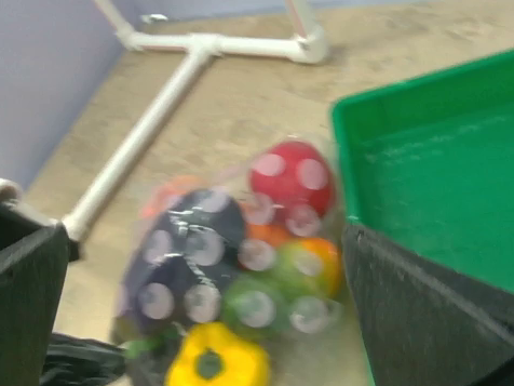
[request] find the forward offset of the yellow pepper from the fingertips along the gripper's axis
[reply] 3.3 cm ahead.
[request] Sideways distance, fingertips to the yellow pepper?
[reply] Looks like 0.6 cm right.
